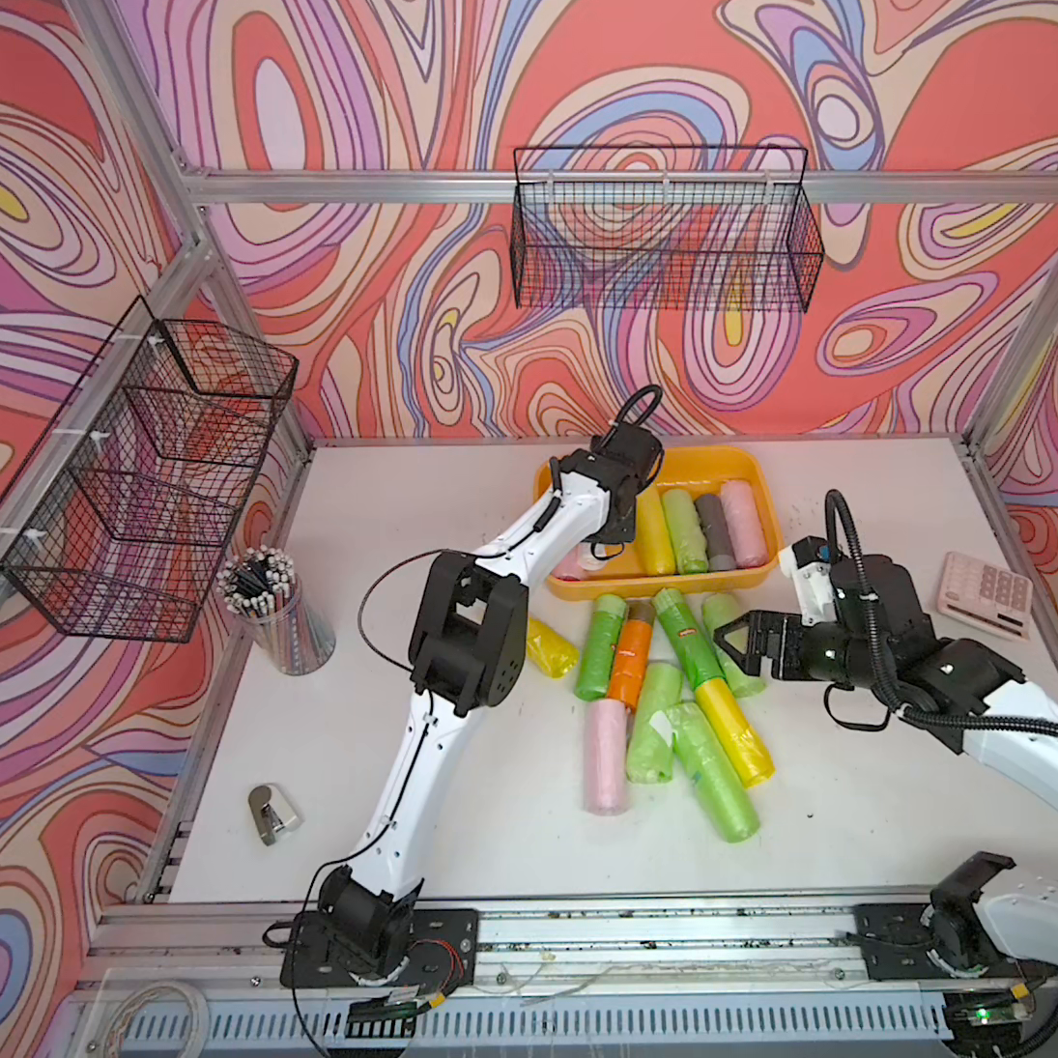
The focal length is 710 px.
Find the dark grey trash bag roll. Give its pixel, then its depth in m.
(718, 545), 1.041 m
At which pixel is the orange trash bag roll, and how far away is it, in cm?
(625, 684), 91.8 cm
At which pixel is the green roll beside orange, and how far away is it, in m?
(603, 639), 0.948 m
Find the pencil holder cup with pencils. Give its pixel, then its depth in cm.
(259, 585), 87.2 cm
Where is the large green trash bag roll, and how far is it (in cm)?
(723, 797), 81.4 cm
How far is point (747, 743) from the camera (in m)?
0.848
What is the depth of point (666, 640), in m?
0.971
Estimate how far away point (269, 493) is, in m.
1.167
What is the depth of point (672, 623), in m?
0.964
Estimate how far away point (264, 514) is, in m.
1.147
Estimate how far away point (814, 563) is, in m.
0.714
